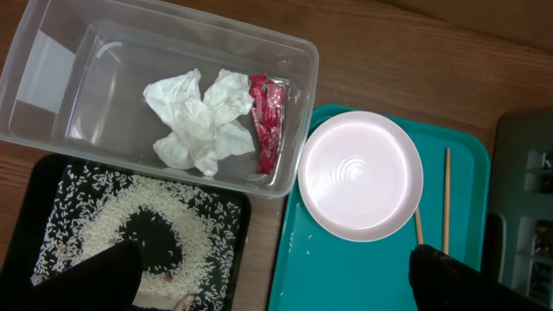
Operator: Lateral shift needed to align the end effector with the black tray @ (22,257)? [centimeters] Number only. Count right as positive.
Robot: -32.2
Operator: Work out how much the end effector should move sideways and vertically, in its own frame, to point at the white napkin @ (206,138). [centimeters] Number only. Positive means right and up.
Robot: (-9.1, -6.6)
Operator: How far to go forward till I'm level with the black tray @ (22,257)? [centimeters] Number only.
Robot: 18.8
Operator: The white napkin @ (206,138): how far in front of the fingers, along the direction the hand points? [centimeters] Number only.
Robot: 26.3
